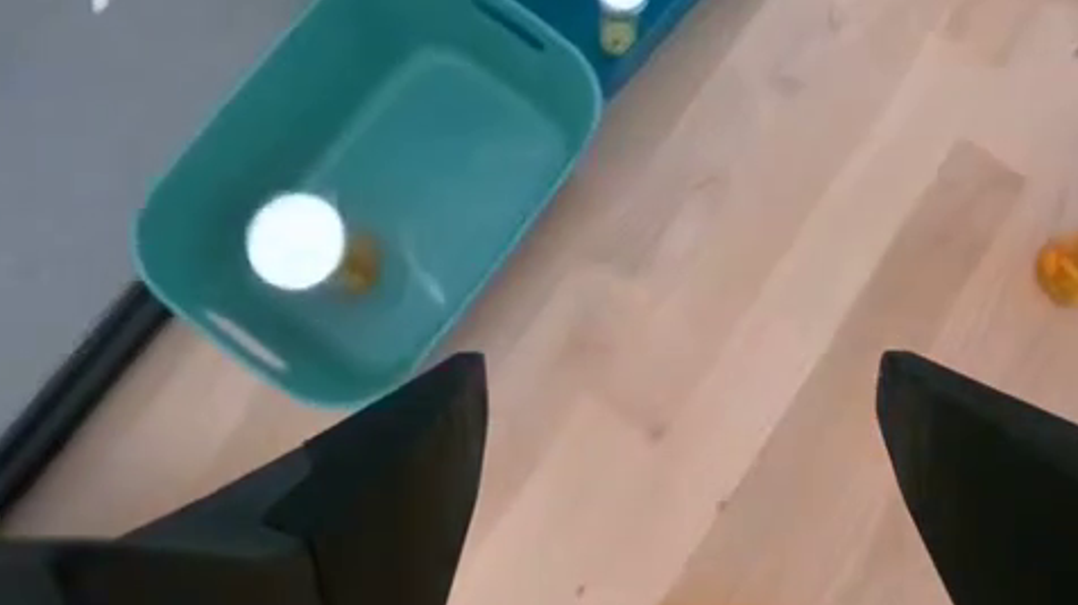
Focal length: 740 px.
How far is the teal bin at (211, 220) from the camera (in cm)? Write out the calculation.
Real span: about 15.2 cm
Edge pixels: (246, 79), (492, 272)
Span in the image = sqrt((492 - 246)^2 + (272 - 79)^2) = 313 px
Depth = focal length * real span / span in the image = 740 * 15.2 / 313 = 35.9 cm
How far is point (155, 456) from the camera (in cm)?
38.0
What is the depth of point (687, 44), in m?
0.44
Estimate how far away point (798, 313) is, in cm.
40.8
